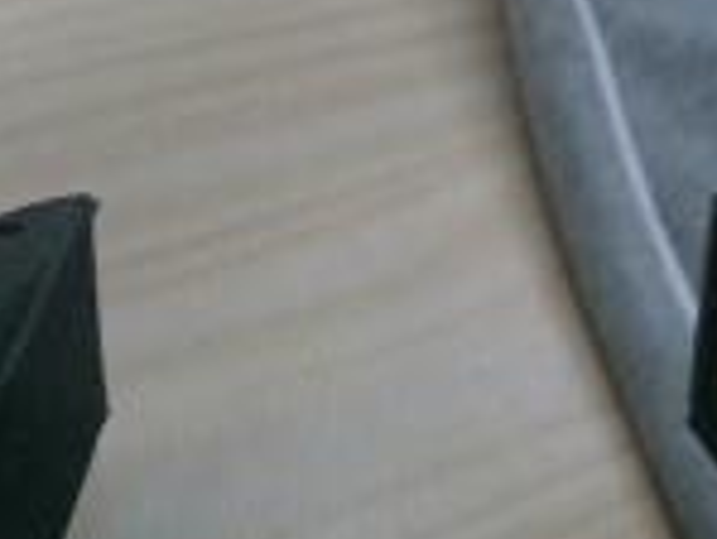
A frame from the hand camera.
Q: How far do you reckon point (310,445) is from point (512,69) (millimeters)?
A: I get 78 mm.
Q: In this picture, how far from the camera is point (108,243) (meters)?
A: It's about 0.145 m away.
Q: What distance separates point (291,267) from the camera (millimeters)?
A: The camera is 150 mm from point (291,267).
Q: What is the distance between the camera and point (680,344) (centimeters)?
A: I'd estimate 15.2 cm.
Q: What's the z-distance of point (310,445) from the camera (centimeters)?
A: I'd estimate 13.7 cm.
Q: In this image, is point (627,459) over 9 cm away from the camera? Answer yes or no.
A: Yes
